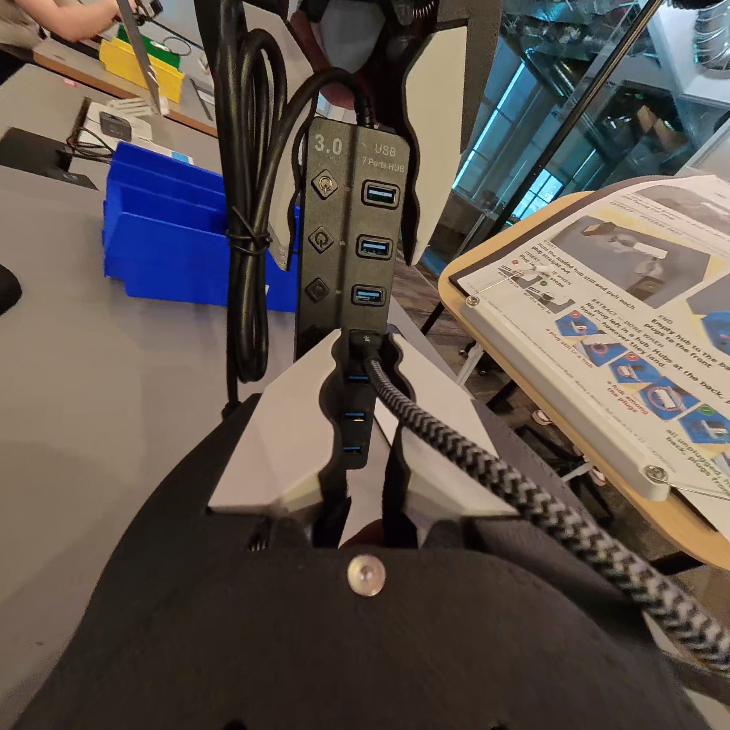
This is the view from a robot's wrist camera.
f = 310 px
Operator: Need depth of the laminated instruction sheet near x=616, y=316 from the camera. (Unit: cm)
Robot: ~27.6cm
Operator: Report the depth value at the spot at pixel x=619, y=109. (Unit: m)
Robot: ~3.492m
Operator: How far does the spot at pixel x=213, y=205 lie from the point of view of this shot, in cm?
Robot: ~49.1cm
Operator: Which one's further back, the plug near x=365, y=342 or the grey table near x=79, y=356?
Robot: the grey table
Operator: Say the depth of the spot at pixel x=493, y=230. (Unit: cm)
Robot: ~162.6cm
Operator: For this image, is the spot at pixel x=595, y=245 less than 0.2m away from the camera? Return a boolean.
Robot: false
